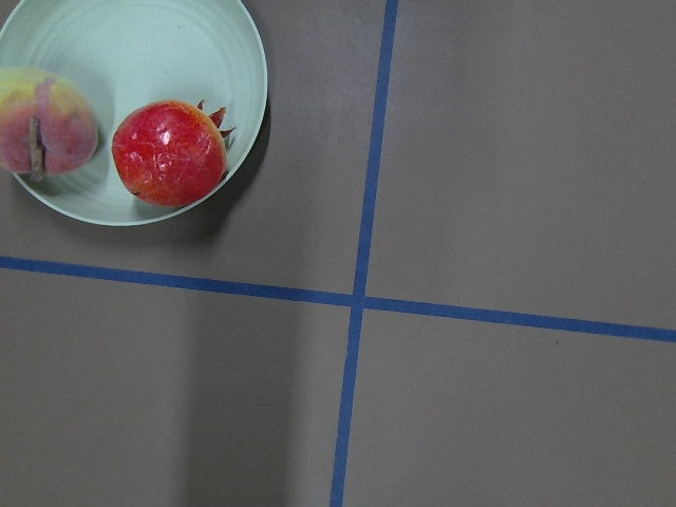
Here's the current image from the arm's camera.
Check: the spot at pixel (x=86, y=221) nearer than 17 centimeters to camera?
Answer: Nope.
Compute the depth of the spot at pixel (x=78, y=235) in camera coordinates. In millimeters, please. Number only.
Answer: 412
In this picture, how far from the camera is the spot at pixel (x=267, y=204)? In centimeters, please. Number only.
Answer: 40.9
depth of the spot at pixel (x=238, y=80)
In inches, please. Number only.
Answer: 15.9
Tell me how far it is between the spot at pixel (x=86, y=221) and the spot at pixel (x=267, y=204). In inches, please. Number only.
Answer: 5.6
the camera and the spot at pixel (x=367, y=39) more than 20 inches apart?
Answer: Nope.
